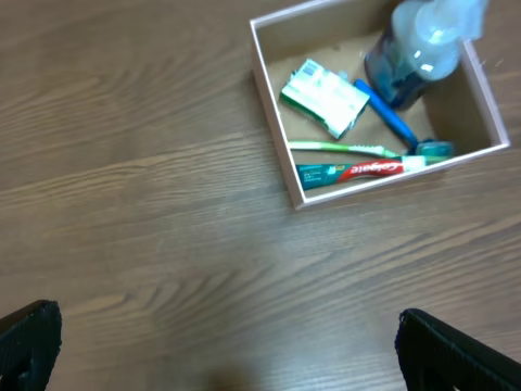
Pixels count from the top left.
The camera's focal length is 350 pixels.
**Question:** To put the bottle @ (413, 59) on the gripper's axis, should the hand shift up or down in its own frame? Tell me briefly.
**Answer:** It's up.

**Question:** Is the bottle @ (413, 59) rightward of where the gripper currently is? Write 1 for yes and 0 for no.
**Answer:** 1

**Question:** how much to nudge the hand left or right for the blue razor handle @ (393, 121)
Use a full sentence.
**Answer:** Relative to the jaws, the side-to-side position of the blue razor handle @ (393, 121) is 7.6 in to the right.

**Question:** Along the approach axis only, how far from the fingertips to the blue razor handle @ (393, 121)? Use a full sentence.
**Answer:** Ignoring sideways offset, the blue razor handle @ (393, 121) is ahead of the fingertips along the gripper's pointing direction by 13.2 in.

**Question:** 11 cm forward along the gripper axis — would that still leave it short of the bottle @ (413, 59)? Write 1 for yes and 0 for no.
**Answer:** 1

